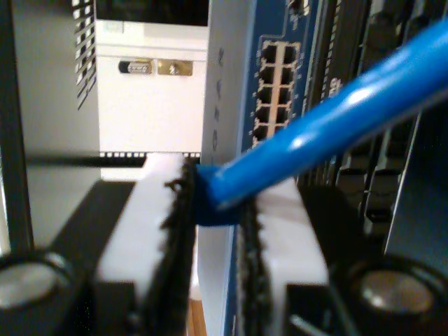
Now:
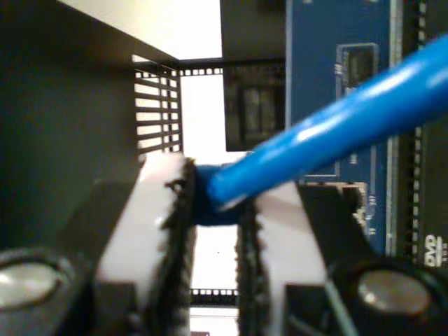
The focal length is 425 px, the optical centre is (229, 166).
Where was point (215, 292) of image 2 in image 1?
[110, 156]
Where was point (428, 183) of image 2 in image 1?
[336, 46]
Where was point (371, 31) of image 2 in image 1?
out of view
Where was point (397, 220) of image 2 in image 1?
[315, 70]
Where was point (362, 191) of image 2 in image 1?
[296, 50]
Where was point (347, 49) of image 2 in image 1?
out of view
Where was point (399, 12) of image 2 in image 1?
out of view
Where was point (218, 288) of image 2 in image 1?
[112, 152]
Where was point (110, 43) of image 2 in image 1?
out of view
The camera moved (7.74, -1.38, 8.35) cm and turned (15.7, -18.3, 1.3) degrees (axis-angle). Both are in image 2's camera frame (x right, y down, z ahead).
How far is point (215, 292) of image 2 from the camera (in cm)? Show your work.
In image 1: (110, 156)
Lens distortion: small
With the camera's turn undone = (110, 156) rotated by (-15.7, 18.3, -1.3) degrees = (249, 275)
Parallax in x = 249 − 215 = 34 px
Pixels from centre = 249 − 229 = 20 px
Depth = (focal length × move right − pixels from centre × move ahead) / parallax = (425 × 7.74 − 20 × 8.35) / 34 = (3289.5 − 167) / 34 = 3122.5 / 34 = 91.8 cm
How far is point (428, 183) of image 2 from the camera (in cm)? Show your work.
In image 1: (336, 46)
Lens distortion: small
With the camera's turn undone = (336, 46) rotated by (-15.7, 18.3, -1.3) degrees = (489, 154)
Parallax in x = 489 − 428 = 61 px
Pixels from centre = 489 − 229 = 260 px
Depth = (focal length × move right − pixels from centre × move ahead) / parallax = (425 × 7.74 − 260 × 8.35) / 61 = (3289.5 − 2171) / 61 = 1118.5 / 61 = 18.3 cm
